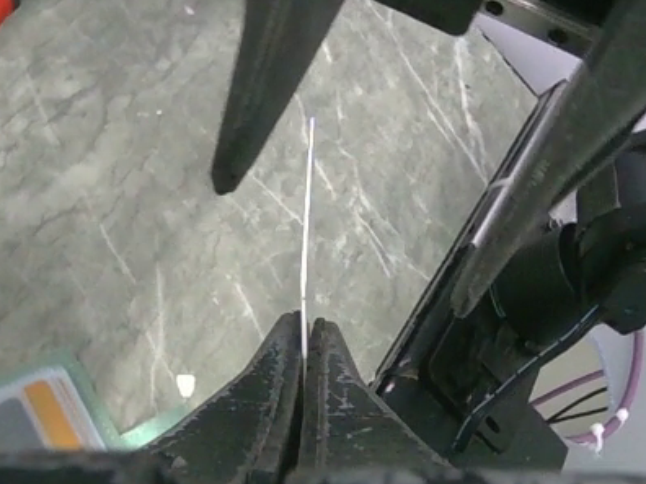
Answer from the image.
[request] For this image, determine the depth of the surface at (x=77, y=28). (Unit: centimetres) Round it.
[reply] 35 cm
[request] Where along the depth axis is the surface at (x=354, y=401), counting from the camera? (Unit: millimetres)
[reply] 96 mm
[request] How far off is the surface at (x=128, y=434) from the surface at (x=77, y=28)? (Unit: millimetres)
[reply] 201 mm
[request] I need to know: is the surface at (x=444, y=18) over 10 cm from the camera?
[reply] Yes
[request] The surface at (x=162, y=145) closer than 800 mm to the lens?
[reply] Yes
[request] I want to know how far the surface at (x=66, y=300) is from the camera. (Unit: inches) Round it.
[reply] 11 in
